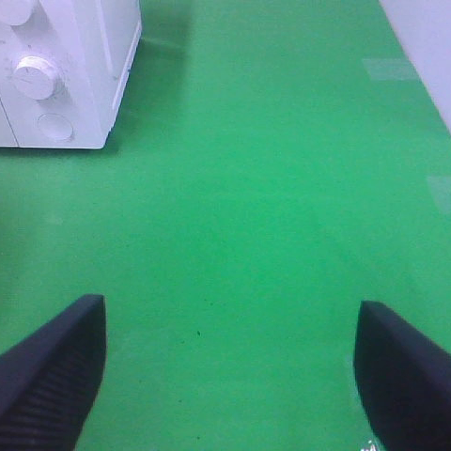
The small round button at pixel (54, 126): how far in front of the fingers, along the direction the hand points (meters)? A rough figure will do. 0.39 m.
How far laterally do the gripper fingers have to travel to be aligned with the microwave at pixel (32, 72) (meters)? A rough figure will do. 0.18 m left.
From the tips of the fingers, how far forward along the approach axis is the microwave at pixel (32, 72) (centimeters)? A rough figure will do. 35 cm.
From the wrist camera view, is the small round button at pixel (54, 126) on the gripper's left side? Yep.
